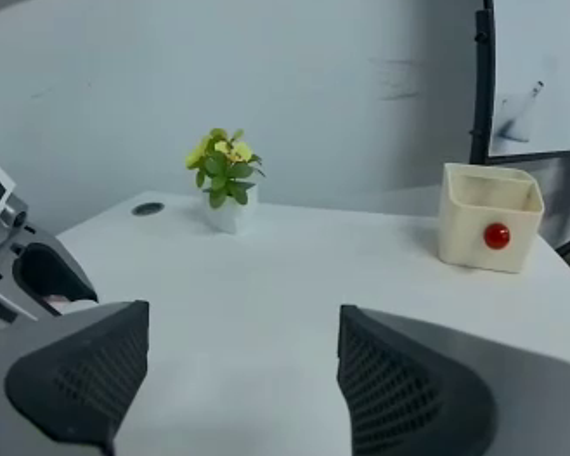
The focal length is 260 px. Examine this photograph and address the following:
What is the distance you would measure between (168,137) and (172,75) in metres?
0.167

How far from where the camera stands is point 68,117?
0.516 meters

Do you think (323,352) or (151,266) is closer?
(323,352)

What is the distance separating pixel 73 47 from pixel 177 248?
0.624 m

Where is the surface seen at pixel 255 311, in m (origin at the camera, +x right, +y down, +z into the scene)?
(-0.029, 0.085, 0.265)

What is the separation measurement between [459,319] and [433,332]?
225 mm

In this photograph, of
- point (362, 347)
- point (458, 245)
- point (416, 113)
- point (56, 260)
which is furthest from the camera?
point (416, 113)

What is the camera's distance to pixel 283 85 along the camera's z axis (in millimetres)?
631

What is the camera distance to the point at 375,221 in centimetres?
43.6

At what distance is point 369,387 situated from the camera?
7.8 centimetres

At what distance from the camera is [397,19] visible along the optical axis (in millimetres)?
608

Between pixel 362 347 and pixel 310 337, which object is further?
pixel 310 337

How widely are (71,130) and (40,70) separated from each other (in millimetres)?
199

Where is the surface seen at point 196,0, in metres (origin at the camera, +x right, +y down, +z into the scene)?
(-0.206, -0.560, 0.472)

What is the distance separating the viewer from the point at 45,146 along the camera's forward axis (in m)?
0.531

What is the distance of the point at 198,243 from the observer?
37.9 centimetres

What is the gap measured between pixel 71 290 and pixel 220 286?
167 mm

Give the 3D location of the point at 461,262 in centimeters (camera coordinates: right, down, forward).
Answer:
(22.2, 4.9, 31.0)

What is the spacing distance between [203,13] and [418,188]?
87.4 centimetres

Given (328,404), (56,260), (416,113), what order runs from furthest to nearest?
(416,113)
(56,260)
(328,404)

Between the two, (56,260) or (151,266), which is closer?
(56,260)

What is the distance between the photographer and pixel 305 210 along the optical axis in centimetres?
47.6

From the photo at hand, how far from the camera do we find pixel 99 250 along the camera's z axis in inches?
13.59
